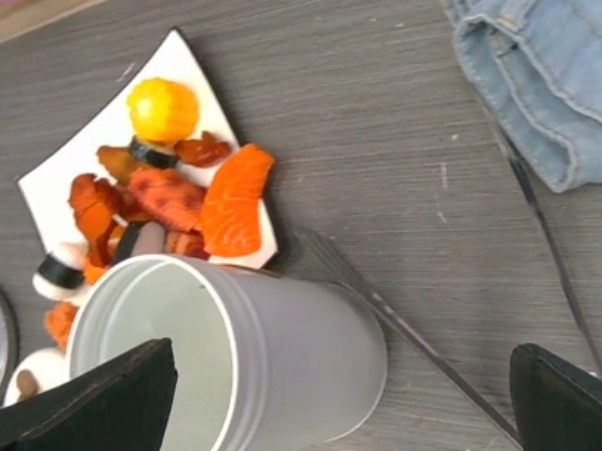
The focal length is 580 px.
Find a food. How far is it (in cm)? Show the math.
Location: (230, 225)
Opposite edges: (206, 196), (257, 203)
Size in pixels = √((257 - 206)² + (203 - 196)²) = 51 px
Actual size ≈ 3.6 cm
Distance = focal length × actual size / size in pixels = 580 × 3.6 / 51 = 40.9 cm
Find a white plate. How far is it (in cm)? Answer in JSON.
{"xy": [46, 187], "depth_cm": 50.7}
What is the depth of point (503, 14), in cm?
28.8
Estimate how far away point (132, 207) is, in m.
0.433
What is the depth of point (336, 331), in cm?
31.7
